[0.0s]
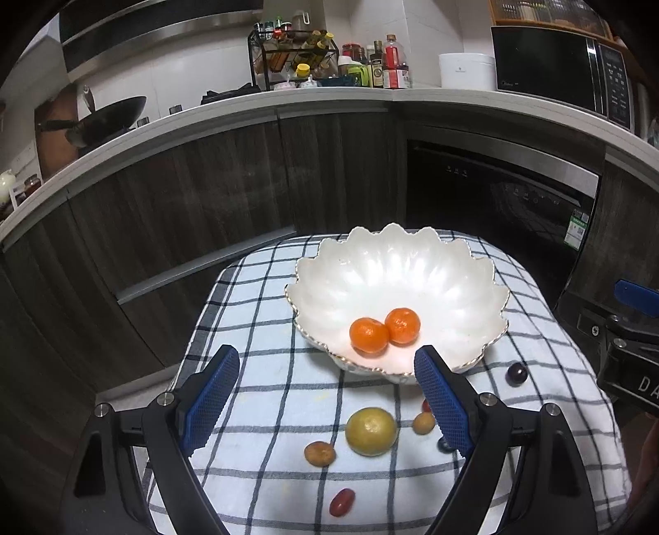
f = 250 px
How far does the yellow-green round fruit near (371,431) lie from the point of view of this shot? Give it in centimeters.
Somewhere near 18.4 centimetres.
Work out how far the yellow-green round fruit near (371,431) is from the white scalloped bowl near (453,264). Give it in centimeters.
About 28.6 centimetres, straight-line.
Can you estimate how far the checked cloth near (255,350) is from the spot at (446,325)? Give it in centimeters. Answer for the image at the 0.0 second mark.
It comes to 25.7 centimetres.
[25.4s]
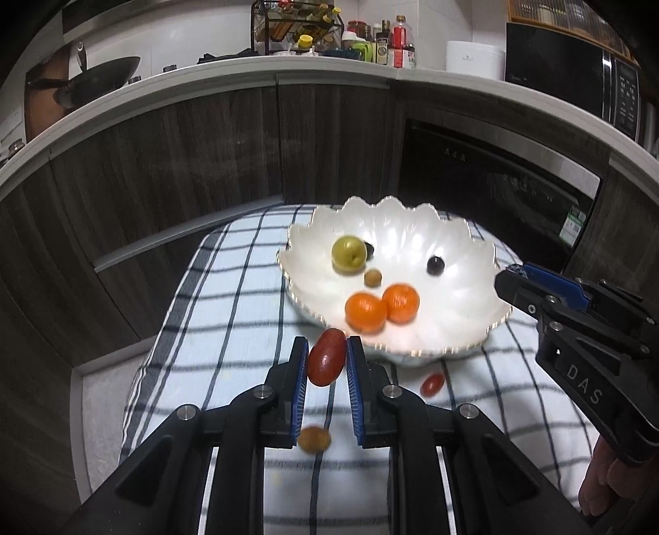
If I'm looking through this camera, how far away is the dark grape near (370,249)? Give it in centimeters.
Looks like 36.2 centimetres.
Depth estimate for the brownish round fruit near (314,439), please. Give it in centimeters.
17.3 centimetres.
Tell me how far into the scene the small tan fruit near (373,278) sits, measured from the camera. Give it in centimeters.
About 32.0 centimetres from the camera.
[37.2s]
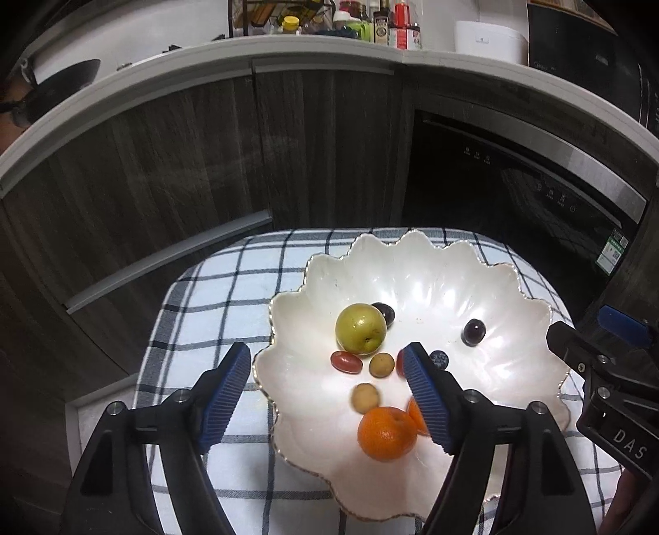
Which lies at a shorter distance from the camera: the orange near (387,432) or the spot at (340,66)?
The orange near (387,432), I think.
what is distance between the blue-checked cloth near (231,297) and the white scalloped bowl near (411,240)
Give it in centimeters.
~22.9 centimetres
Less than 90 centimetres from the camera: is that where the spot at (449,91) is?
Yep.
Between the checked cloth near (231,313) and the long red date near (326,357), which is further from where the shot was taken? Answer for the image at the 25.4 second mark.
the checked cloth
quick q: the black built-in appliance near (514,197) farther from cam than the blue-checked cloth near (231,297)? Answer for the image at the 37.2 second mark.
Yep.
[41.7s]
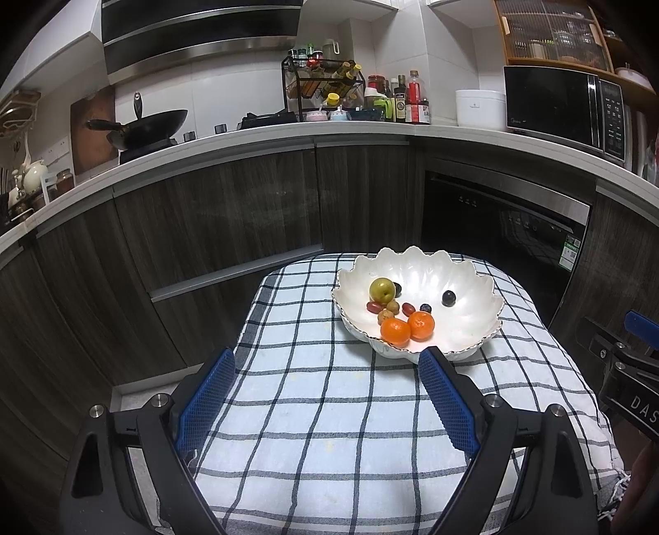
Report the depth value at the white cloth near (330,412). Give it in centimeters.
Roughly 28.5 centimetres.
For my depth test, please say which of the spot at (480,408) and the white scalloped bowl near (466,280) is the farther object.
the white scalloped bowl near (466,280)
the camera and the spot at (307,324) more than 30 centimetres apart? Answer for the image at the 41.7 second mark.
Yep.
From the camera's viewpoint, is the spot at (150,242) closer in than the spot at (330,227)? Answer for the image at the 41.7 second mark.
Yep.
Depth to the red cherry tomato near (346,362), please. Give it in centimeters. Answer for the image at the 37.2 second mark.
Roughly 22.3 centimetres from the viewpoint.
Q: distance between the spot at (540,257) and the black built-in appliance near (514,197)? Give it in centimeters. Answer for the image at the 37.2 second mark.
14.3 centimetres or so.
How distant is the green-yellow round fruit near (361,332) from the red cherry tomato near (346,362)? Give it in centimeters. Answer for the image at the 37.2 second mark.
3.2 centimetres
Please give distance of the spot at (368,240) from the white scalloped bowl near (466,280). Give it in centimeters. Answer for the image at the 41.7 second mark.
About 50.6 centimetres.
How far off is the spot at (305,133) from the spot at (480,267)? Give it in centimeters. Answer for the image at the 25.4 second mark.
It's about 54.1 centimetres.
